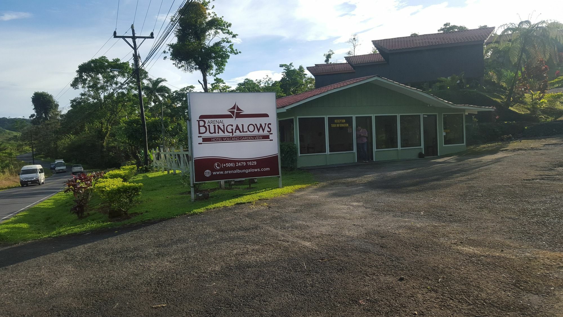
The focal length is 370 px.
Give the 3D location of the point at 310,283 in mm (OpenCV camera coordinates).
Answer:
(315, 1357, 4055)

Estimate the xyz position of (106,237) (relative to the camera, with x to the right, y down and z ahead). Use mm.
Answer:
(-3239, 1472, 6895)

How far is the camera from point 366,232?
19.2 feet

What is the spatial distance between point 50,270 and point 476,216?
6.66m

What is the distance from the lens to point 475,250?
4.67 m

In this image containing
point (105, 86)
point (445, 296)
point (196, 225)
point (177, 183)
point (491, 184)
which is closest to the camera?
point (445, 296)

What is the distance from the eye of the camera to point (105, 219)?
29.5 feet

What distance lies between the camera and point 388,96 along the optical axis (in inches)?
689

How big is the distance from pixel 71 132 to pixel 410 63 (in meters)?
56.6

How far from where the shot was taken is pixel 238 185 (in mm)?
12289

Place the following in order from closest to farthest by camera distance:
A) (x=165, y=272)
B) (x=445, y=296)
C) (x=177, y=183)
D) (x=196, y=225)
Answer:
1. (x=445, y=296)
2. (x=165, y=272)
3. (x=196, y=225)
4. (x=177, y=183)

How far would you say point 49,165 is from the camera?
63.2 meters

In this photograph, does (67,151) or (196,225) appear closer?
(196,225)

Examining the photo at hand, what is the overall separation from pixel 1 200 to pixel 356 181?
58.3 feet

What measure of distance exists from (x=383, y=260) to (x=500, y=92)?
28.6 m

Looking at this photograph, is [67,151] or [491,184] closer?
[491,184]

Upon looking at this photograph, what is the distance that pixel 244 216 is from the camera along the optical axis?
7684 mm

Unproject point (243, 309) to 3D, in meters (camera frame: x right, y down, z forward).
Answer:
(-0.37, 1.45, 3.56)

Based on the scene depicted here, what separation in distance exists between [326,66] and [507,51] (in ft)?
50.6

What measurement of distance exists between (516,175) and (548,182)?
132cm

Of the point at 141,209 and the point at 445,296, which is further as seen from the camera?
the point at 141,209

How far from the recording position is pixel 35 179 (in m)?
30.9

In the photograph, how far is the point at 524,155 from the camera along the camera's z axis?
13.6m
